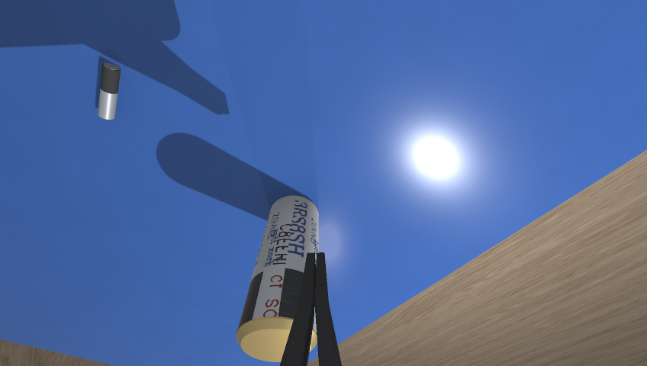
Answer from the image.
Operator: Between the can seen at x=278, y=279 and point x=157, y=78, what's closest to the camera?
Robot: can seen at x=278, y=279
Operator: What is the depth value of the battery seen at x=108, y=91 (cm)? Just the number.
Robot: 18.6
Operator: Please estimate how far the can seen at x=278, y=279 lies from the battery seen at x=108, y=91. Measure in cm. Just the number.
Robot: 19.5
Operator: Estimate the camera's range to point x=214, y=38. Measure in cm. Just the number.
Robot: 17.6
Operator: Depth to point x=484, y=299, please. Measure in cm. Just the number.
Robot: 160.9
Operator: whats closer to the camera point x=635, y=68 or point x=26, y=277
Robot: point x=635, y=68
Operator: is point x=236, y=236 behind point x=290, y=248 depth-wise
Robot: yep
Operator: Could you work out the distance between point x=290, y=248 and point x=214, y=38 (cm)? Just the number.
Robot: 16.8
